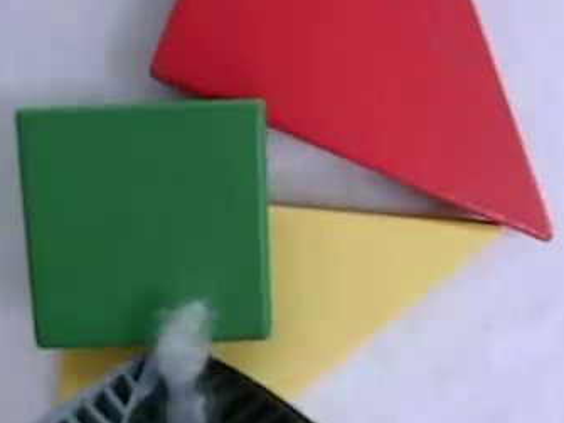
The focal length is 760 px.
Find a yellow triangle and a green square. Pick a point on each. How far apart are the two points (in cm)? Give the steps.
Yellow triangle: at (349, 272), depth ≈ 11.4 cm
Green square: at (147, 192), depth ≈ 10.2 cm
Difference across the image ≈ 3.1 cm
Depth difference = 11.4 − 10.2 = 1.2 cm
Distance = √(difference across the image² + depth difference²) = √(3.1² + 1.2²) = 3.3 cm
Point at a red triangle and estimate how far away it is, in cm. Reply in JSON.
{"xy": [322, 4], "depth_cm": 10.8}
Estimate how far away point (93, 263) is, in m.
0.104
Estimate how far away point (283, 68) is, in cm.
10.9
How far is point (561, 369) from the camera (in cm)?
12.4
